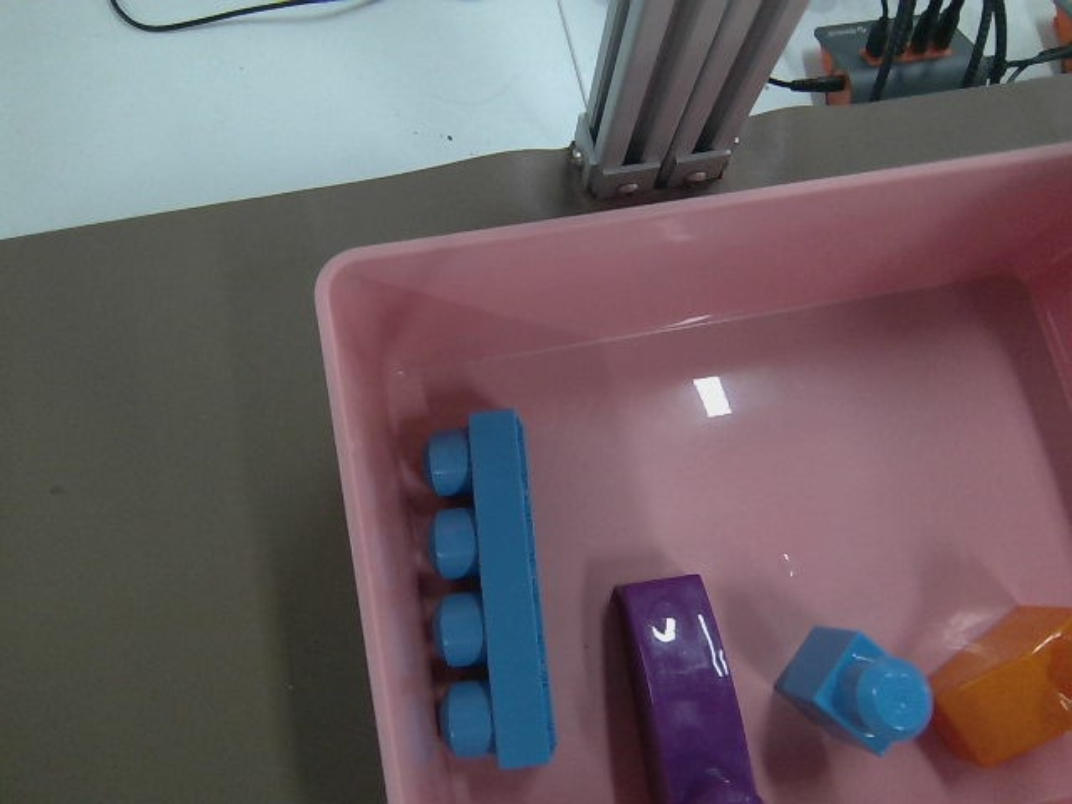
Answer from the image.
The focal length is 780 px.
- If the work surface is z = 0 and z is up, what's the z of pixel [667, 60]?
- 90 millimetres.
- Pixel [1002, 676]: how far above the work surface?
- 31 millimetres.
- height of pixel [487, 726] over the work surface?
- 27 millimetres.
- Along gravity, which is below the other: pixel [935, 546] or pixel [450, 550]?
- Pixel [935, 546].
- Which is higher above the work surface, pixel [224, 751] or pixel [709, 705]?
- Pixel [709, 705].
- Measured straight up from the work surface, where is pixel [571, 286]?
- 58 millimetres.
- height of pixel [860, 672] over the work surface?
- 52 millimetres.
